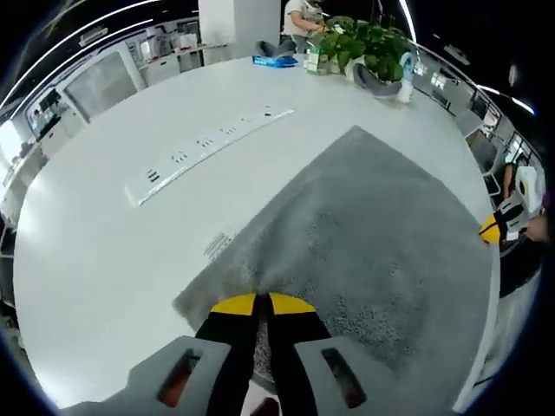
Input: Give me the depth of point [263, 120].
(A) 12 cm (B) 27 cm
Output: (B)
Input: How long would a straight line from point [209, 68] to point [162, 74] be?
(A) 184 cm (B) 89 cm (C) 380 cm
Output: (A)
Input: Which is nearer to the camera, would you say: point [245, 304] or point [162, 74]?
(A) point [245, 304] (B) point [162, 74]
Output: (A)
